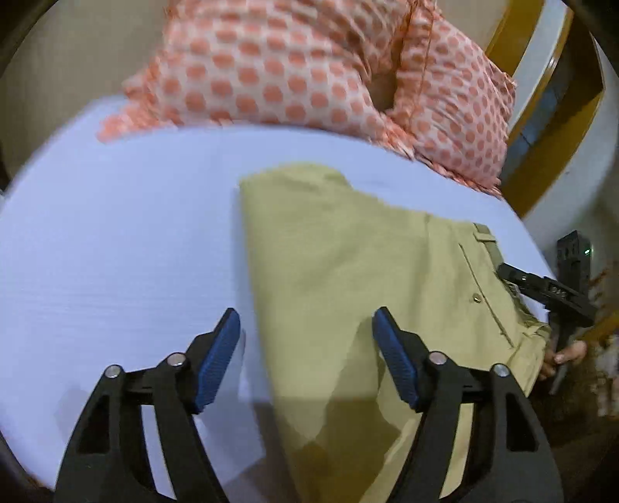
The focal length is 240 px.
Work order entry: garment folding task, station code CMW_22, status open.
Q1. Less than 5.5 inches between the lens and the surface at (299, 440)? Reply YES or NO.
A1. YES

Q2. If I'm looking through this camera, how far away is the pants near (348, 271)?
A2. The picture puts the pants near (348, 271) at a depth of 5.9 inches.

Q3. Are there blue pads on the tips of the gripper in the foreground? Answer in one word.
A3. Yes

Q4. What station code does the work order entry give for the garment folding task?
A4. The station code given is CMW_22.

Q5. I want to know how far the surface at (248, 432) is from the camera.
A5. Relative to the camera, the surface at (248, 432) sits at a depth of 3.9 inches.

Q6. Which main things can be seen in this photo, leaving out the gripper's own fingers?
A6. Khaki garment, patterned pillows, pale sheet, another gripper

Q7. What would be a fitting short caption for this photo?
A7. Robot grippers handling clothing on a bed

